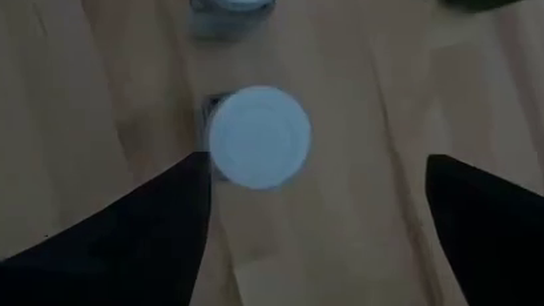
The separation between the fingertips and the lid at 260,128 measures 8.1 cm.
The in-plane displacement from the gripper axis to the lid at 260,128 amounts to 2.2 cm left and 2.3 cm down.
